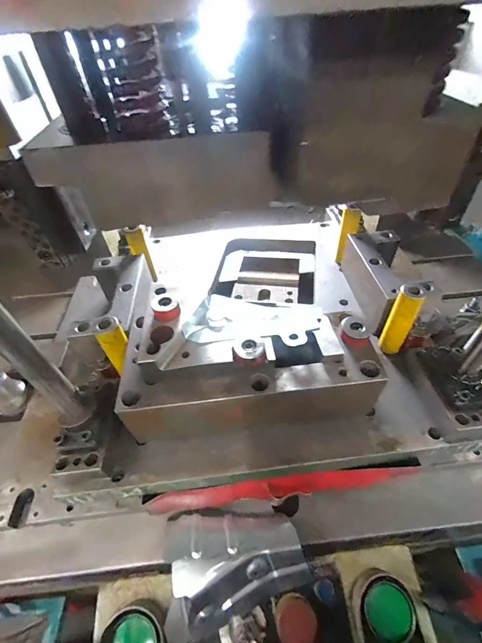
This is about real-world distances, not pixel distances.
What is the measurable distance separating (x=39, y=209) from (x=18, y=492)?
0.487 metres

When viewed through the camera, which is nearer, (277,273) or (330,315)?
(330,315)

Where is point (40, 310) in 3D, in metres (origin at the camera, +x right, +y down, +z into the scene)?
(-0.676, -0.038, 1.058)

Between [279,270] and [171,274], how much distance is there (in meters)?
0.304

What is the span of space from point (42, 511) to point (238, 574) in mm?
356

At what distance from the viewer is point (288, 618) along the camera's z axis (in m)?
0.432

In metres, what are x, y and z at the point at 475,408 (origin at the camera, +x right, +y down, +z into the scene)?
(0.342, 0.126, 0.436)

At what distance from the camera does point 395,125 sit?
0.188 meters

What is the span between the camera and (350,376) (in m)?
0.432

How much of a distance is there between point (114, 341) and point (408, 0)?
0.468 metres

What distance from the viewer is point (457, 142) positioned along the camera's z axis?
23.9 cm

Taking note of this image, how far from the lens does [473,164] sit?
43.1 centimetres

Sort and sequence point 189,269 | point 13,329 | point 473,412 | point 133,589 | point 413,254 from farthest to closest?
point 413,254, point 189,269, point 133,589, point 473,412, point 13,329

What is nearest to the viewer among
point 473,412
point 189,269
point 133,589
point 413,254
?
point 473,412

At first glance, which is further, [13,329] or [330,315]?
[330,315]

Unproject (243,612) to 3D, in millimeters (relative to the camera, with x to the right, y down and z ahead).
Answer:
(4, 435, 449)

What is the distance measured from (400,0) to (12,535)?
78.0 centimetres

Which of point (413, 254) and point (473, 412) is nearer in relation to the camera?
point (473, 412)

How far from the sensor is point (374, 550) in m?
0.491

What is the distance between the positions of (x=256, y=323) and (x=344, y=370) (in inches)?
5.91

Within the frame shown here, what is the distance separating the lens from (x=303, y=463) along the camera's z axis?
1.512ft

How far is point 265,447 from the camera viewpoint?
18.35 inches

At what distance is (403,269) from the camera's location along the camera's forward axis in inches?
36.06
